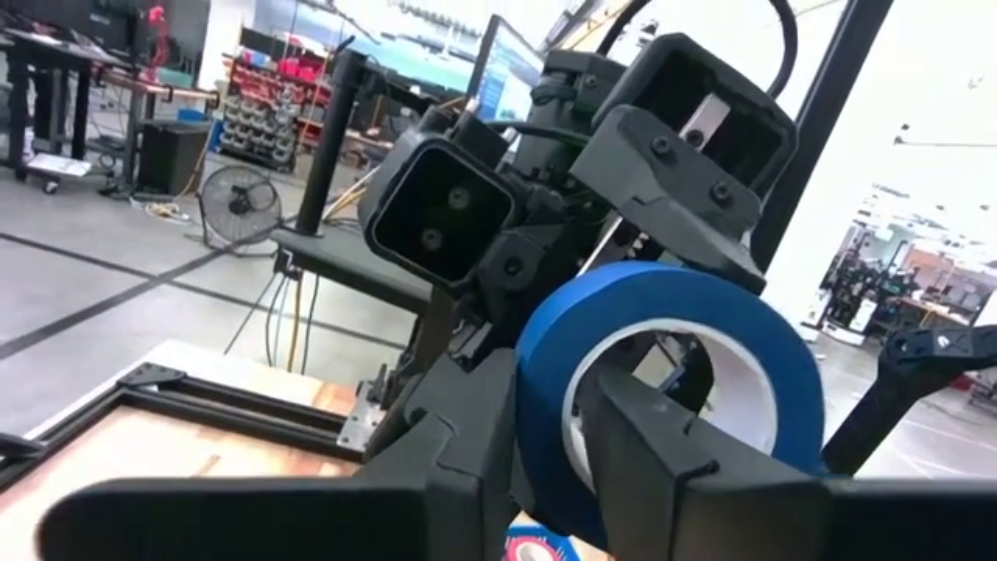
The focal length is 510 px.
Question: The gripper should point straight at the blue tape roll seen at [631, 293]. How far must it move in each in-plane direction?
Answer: right: 0.016 m; up: 0.018 m

